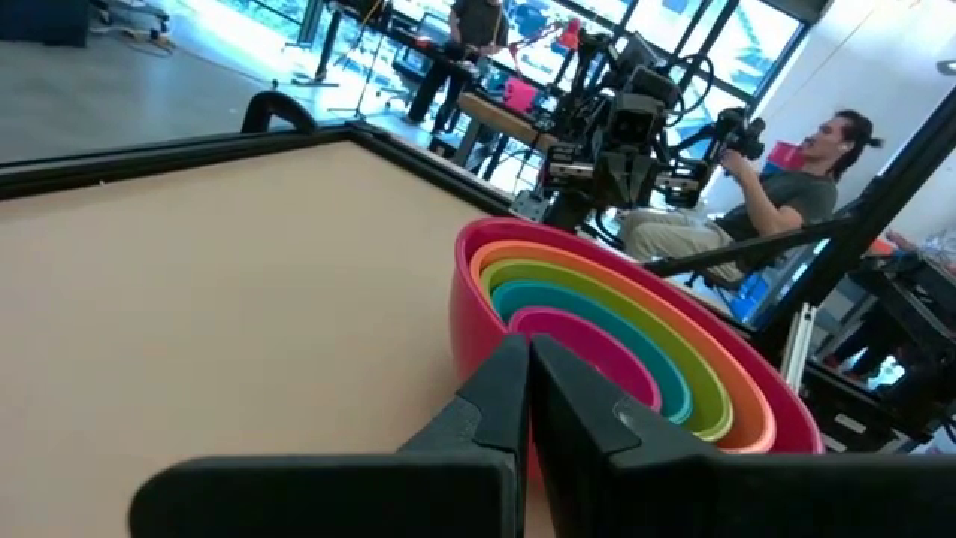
Question: Is the gripper pointing at the largest magenta-red bowl at (480, 329) tightly enough, meaning within 1 inch? Reply YES or NO.
Answer: NO

Question: Operator check: the small bowl at (583, 336) left or right of TCP?
Answer: Right

Question: Going 2 inches along the direction the fingers point: short of the largest magenta-red bowl at (480, 329) still? Reply YES or NO.
Answer: YES

Question: Up-down offset from the TCP line to the lime green bowl at (708, 423), per the wrist camera? Write numbers in words.
Answer: Down: six inches

